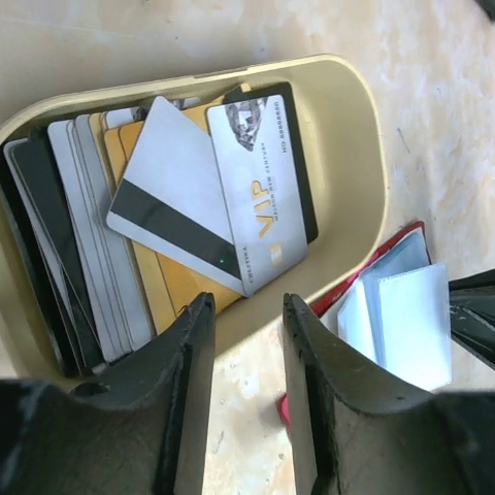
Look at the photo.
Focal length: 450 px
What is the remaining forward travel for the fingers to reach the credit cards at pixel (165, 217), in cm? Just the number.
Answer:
3.9
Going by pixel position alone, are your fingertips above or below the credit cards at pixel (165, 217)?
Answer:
below
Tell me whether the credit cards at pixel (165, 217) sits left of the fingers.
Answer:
yes
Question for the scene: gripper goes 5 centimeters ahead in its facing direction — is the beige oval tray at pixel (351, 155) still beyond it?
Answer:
yes
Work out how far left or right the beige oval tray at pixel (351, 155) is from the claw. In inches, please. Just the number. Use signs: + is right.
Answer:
2.1
